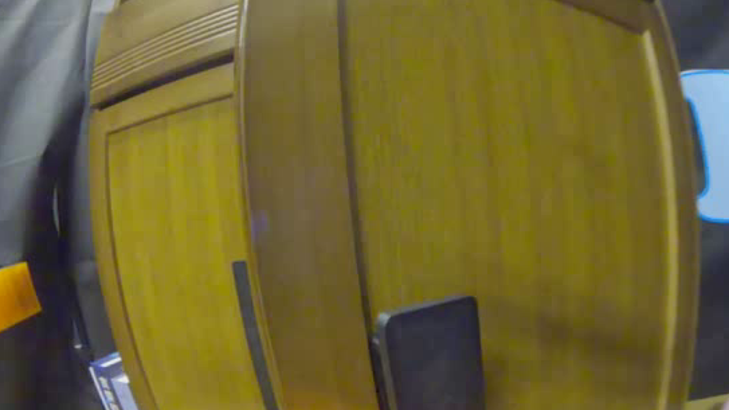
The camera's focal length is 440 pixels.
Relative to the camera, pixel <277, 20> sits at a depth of 13.9 centimetres.
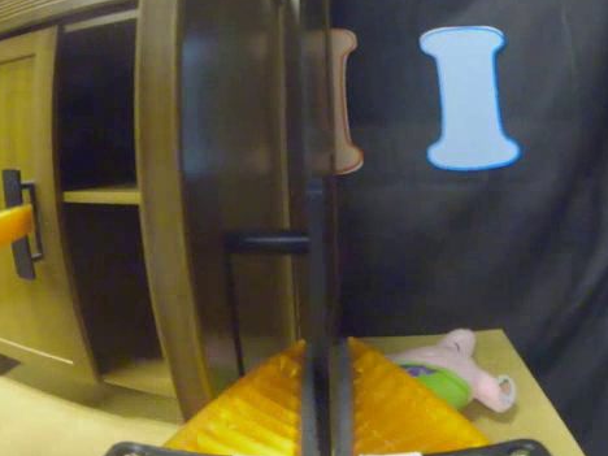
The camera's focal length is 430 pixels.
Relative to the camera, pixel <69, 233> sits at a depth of 45.1 centimetres.
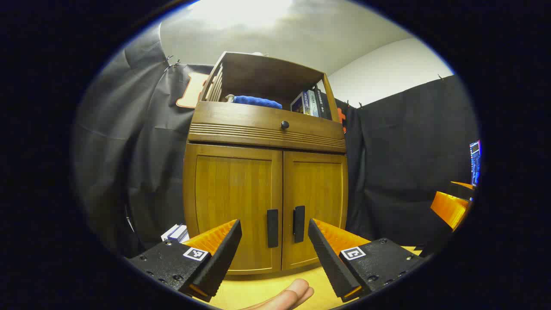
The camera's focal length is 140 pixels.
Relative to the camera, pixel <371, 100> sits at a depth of 120.2 centimetres.
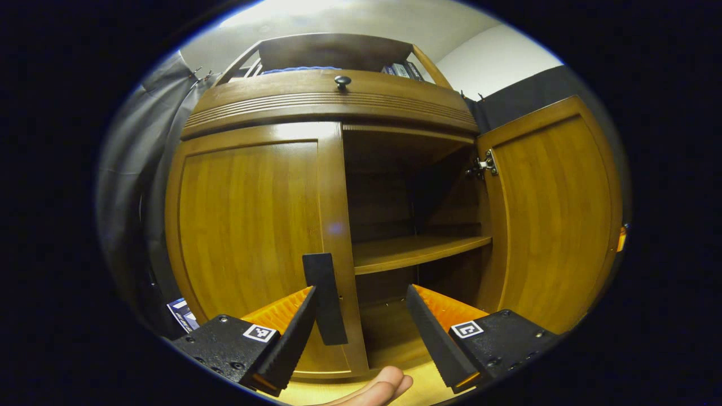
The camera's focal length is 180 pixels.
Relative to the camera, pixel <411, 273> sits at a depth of 60.3 centimetres.
